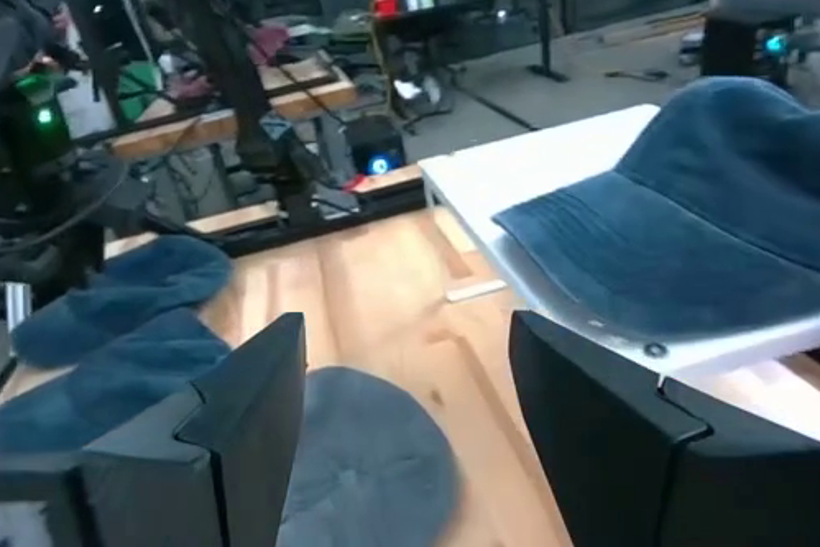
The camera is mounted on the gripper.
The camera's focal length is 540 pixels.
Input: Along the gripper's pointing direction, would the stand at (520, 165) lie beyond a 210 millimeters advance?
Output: Yes
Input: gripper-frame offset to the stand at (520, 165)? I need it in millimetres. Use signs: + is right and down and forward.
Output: [114, 36, 344]
